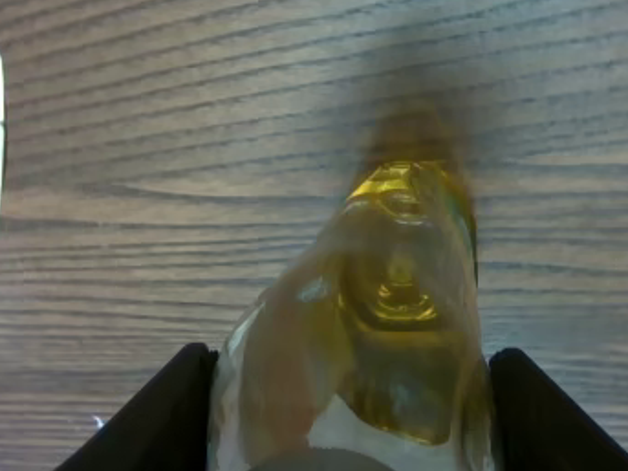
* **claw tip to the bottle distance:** 0.025 meters
